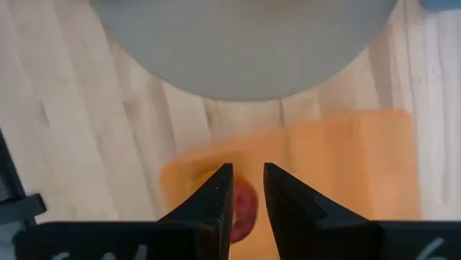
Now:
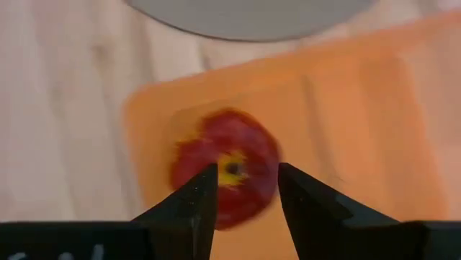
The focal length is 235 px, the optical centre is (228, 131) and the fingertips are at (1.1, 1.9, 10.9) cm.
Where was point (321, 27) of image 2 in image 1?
[294, 91]
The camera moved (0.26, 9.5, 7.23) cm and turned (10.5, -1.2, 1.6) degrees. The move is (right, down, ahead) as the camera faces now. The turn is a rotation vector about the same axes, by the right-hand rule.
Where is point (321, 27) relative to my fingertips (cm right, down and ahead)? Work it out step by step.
Same point in image 1: (294, 91)
Lens distortion: small
Without the rotation = (294, 91) rotated by (-10.5, 1.2, -1.6) degrees = (298, 132)
Parallax in y = 132 - 27 = 105 px
Pixels from centre = 132 - 131 = 1 px
Depth = (focal length * move down - pixels from centre * move ahead) / parallax = (235 * 9.5 - 1 * 7.23) / 105 = (2232.5 - 7.23) / 105 = 2225.27 / 105 = 21.2 cm
Right of the camera = (x - centre x) * depth / focal length = (321 - 228) * 21.2 / 235 = 8.4 cm
Down from the camera = (y - centre y) * depth / focal length = (27 - 131) * 21.2 / 235 = -9.4 cm
From the fingertips = (right, down, depth) - fingertips = (8.4, -9.4, 21.2) - (1.1, 1.9, 10.9) = (7.3, -11.3, 10.3) cm
Between the fingers? no
